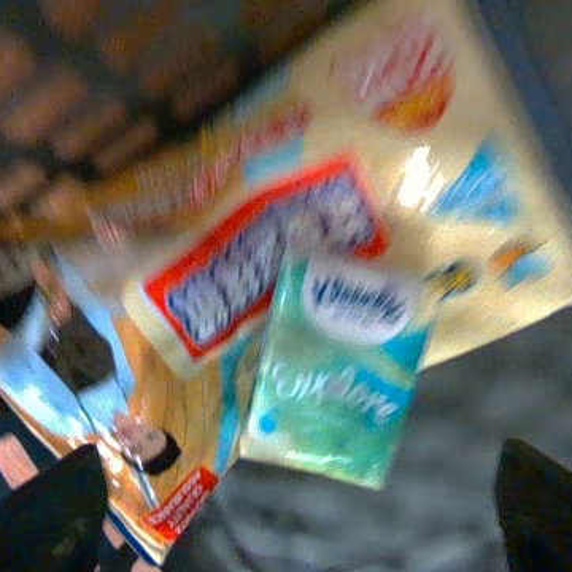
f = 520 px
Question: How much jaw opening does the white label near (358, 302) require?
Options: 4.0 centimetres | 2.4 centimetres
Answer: 2.4 centimetres

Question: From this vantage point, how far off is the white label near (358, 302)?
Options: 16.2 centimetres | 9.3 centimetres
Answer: 16.2 centimetres

